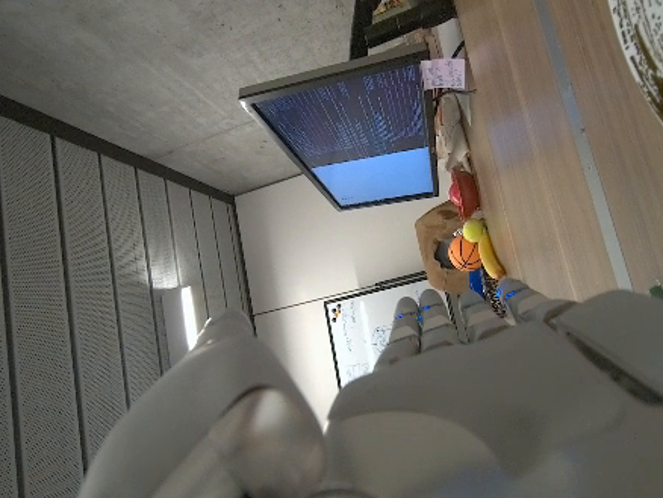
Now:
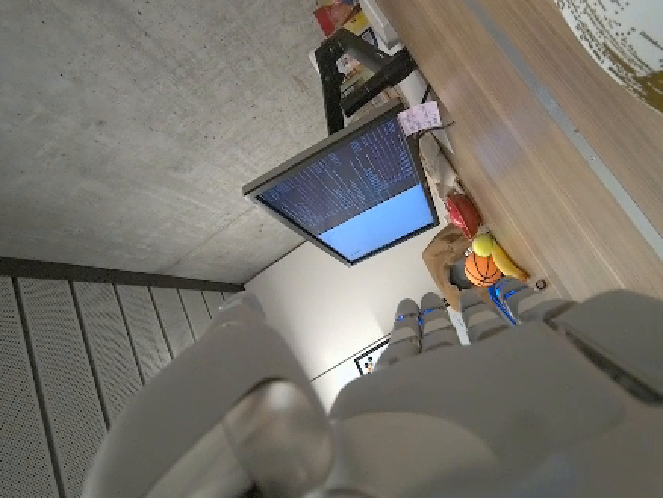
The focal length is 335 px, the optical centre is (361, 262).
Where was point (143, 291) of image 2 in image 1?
[128, 171]
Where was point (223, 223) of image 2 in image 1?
[225, 126]
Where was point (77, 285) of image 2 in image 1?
[60, 143]
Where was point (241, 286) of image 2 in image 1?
[231, 198]
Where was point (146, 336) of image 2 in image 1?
[122, 217]
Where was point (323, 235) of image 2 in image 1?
[317, 169]
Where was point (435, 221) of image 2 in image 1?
[434, 192]
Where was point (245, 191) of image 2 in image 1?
[242, 94]
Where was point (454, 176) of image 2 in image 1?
[466, 151]
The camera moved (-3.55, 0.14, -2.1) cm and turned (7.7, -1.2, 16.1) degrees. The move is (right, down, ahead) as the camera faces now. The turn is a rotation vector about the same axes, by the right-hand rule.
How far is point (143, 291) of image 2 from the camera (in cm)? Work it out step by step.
Match in image 1: (128, 171)
Lens distortion: small, but non-square pixels can throw off triangulation
Depth by eye ≈ 184.8 cm
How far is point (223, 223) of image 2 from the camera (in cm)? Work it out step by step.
Match in image 1: (225, 126)
Lens distortion: small, but non-square pixels can throw off triangulation
Depth by eye ≈ 187.5 cm
